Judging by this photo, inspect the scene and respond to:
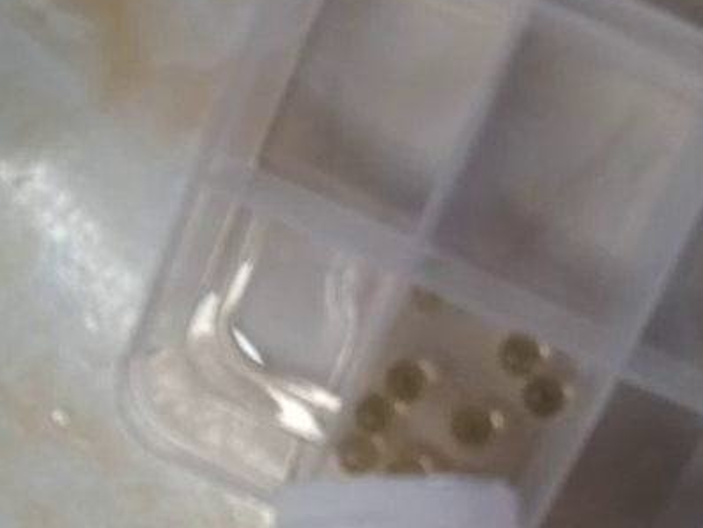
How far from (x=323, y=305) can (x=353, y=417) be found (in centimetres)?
1.6

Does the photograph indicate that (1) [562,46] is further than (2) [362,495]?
Yes

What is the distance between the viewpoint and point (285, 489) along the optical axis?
0.085m

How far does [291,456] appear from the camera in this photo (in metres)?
0.122

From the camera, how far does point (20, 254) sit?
12.6 cm

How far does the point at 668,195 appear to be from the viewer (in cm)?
10.9

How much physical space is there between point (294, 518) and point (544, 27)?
6.6 cm

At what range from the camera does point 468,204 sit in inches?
4.47

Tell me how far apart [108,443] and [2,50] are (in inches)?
2.28

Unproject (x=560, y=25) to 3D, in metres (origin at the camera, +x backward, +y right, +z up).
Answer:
(-0.108, 0.026, 0.030)

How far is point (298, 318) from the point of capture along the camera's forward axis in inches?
4.71

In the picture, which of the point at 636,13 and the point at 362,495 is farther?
the point at 636,13

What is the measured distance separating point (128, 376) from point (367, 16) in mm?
59

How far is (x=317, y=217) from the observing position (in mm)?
117

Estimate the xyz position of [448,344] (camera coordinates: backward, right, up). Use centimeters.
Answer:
(-11.6, 1.3, -1.0)

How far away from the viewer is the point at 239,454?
124 mm

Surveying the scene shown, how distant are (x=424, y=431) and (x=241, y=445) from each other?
0.025 m

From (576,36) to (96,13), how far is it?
64mm

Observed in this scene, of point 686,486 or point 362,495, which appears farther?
point 686,486

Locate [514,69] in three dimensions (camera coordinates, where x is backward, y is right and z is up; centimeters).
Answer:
(-11.0, 2.0, 2.4)

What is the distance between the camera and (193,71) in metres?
0.117
